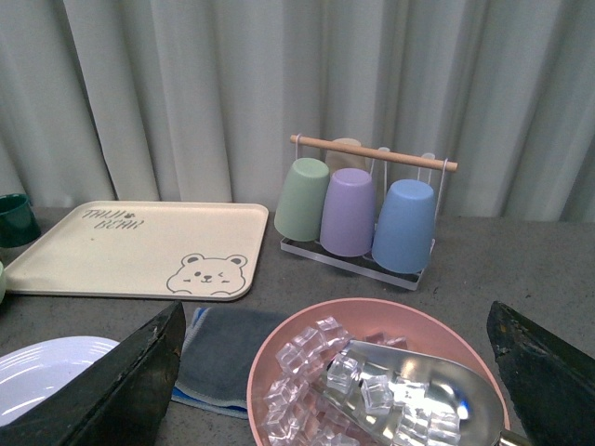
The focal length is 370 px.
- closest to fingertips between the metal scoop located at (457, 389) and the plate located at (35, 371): The metal scoop.
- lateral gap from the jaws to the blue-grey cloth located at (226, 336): 95 millimeters to the left.
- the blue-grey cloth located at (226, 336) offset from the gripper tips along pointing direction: 244 millimeters.
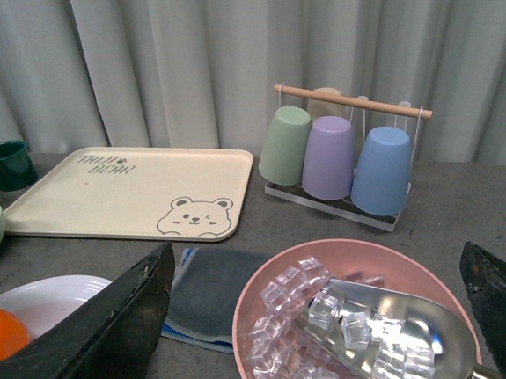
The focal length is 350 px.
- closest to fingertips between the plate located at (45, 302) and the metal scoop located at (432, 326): The metal scoop.
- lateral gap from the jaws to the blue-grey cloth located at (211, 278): 97 millimeters to the left.
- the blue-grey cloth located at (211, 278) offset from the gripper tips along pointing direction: 240 millimeters.
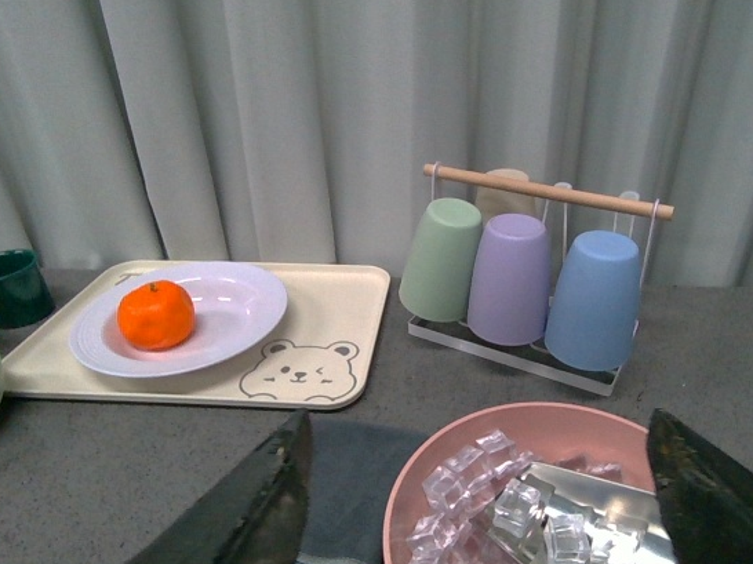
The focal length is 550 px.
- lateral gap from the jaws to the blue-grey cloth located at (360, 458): 61 millimeters to the left.
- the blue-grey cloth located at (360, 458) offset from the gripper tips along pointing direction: 246 millimeters.
